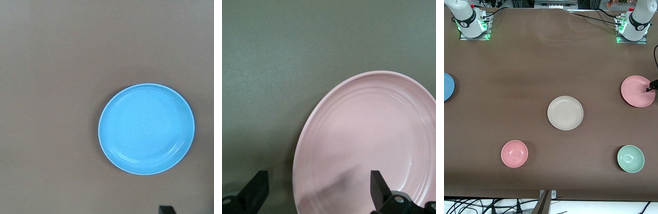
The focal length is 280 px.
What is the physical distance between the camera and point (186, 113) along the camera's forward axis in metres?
0.577

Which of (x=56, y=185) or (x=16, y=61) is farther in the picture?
(x=56, y=185)

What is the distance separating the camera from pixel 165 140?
1.956 feet

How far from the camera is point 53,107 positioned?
58.1cm

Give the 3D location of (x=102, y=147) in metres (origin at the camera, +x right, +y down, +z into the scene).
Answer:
(-0.009, 0.086, 0.582)

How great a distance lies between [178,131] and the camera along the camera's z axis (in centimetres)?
59.1

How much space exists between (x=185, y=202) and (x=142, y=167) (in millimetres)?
142

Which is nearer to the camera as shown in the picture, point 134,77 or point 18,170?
point 134,77

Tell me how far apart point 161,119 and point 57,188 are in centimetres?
28.0

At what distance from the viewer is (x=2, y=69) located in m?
0.559

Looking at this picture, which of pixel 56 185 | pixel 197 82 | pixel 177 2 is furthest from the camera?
pixel 56 185

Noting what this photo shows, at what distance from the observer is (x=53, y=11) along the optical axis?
536 millimetres

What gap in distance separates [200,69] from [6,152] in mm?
451

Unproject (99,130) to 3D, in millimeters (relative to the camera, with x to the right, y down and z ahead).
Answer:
(-17, 49, 573)

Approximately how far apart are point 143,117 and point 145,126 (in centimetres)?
1.9

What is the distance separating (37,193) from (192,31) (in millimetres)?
485

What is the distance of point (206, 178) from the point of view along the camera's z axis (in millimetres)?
628

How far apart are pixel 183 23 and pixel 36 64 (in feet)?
0.995

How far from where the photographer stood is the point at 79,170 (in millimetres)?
616

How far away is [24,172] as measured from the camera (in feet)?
2.014

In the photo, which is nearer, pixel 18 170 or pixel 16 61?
pixel 16 61

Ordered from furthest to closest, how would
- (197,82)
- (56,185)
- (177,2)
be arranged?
1. (56,185)
2. (197,82)
3. (177,2)

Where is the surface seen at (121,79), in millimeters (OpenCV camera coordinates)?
(29, -55, 571)
